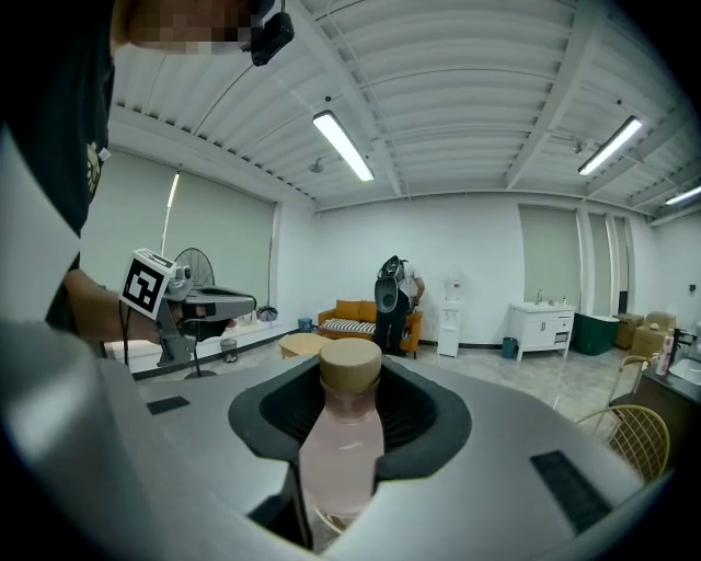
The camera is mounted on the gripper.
(1) Hey, which is nearer the camera, the spot at pixel x=321, y=267 or the spot at pixel x=208, y=255?
Solution: The spot at pixel x=208, y=255
(2) What's the z-distance of the spot at pixel x=290, y=224 from the camera in m?
Solution: Around 3.06 m
(3) Find the depth of the spot at pixel x=457, y=138. (in m)
Solution: Around 1.50 m
(4) Estimate depth: the spot at pixel x=206, y=343. (in m)
Solution: Around 1.69 m
(5) Tell me how far it is between the spot at pixel x=317, y=148 and the spot at pixel x=457, y=138. (in m)
Solution: Around 1.81 m
(6) i need the depth for the spot at pixel x=317, y=148
(in m)
Solution: Around 1.89 m
(7) Depth estimate for the spot at pixel x=489, y=178, please. (in m)
Solution: Around 2.10 m
